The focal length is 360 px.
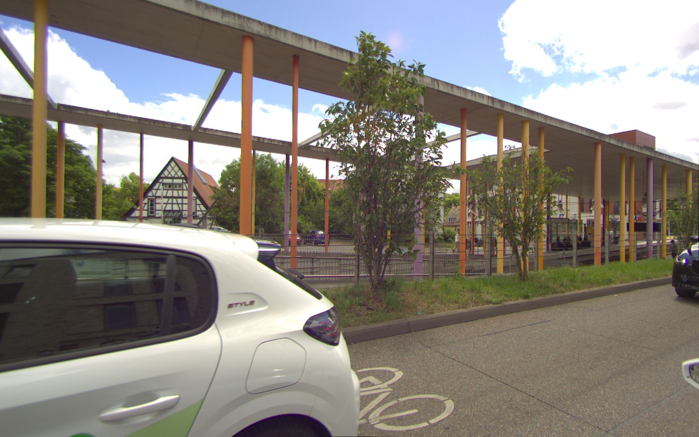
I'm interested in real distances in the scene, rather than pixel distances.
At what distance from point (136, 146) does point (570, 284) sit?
20.4 m

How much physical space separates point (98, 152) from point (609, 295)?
2126cm

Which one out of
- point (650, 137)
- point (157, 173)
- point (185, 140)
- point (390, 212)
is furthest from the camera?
point (650, 137)

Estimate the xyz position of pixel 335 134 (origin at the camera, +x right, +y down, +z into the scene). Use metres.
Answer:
(-0.27, -1.39, 5.97)

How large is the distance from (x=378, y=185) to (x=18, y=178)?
28.5m

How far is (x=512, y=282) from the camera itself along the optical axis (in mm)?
7679

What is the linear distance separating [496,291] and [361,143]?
139 inches

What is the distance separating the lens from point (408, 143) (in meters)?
5.68

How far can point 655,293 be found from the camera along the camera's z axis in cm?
772

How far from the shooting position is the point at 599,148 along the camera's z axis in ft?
64.1

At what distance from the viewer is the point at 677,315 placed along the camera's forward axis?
5.92 metres

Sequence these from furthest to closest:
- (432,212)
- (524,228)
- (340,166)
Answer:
1. (524,228)
2. (340,166)
3. (432,212)

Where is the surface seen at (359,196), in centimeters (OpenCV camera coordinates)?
(14, -42, 634)

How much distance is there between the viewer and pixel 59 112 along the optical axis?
16362 millimetres

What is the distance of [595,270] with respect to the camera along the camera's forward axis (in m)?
9.56

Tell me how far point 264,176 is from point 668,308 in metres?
26.5

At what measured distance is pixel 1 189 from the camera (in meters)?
23.2

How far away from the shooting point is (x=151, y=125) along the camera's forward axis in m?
18.1

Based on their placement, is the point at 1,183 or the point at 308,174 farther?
the point at 308,174

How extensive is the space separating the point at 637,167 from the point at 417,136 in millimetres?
26933

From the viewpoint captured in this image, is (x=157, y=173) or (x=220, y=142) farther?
(x=157, y=173)

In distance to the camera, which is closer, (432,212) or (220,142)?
(432,212)

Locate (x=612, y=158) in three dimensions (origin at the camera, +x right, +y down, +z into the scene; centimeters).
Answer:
(1629, -374, 2246)
